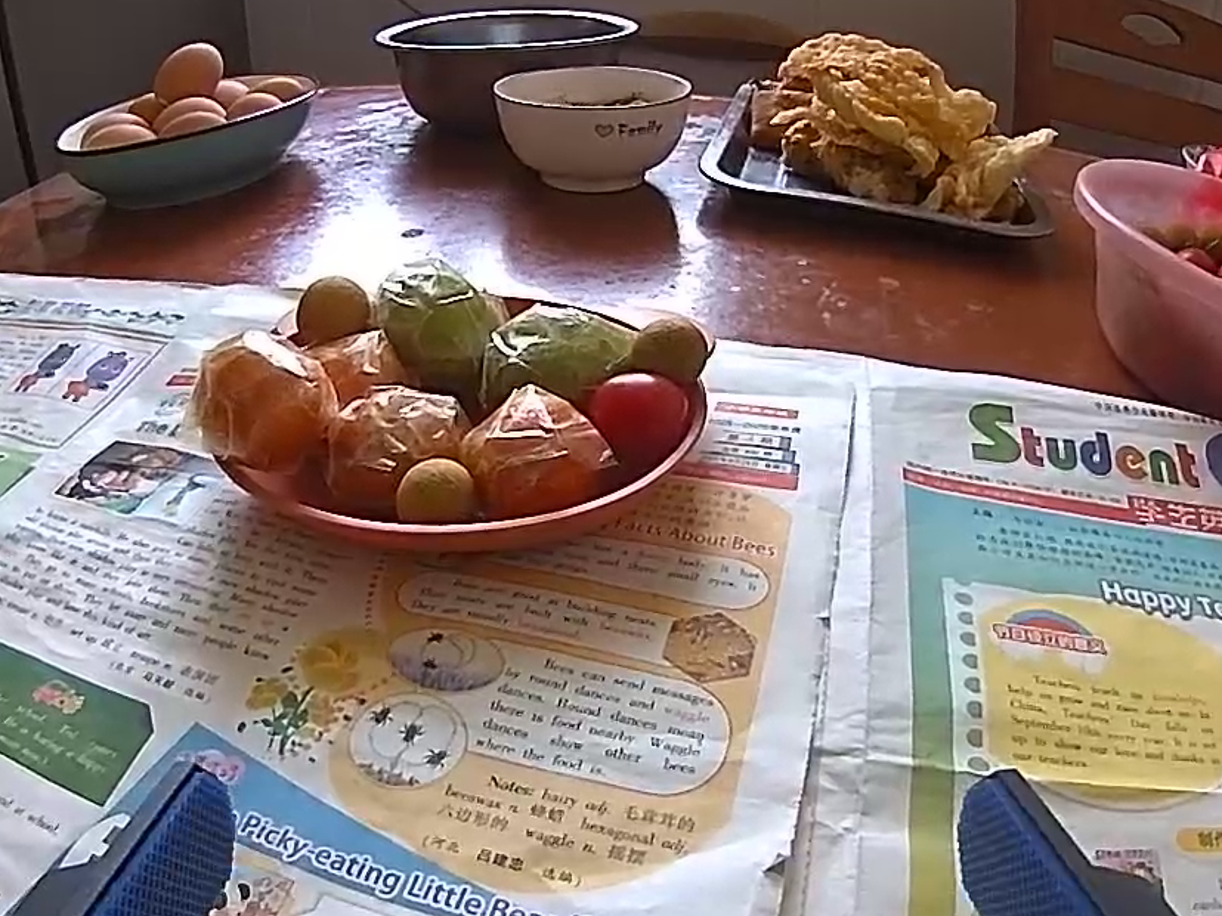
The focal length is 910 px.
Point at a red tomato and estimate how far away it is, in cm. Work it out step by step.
Position in the image: (642, 411)
Endpoints: (617, 376), (670, 452)
Size in the image = √((670 − 617)² + (452 − 376)²) = 93 px
Real size ≈ 2.8 cm
Depth = focal length × real size ÷ size in the image = 910 × 2.8 ÷ 93 = 27.4 cm
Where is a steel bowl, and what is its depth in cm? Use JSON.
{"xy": [452, 56], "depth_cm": 53.2}
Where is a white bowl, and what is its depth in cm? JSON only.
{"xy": [584, 130], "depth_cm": 45.2}
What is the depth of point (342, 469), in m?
0.252
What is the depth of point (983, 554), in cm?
26.3
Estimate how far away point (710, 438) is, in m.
0.303
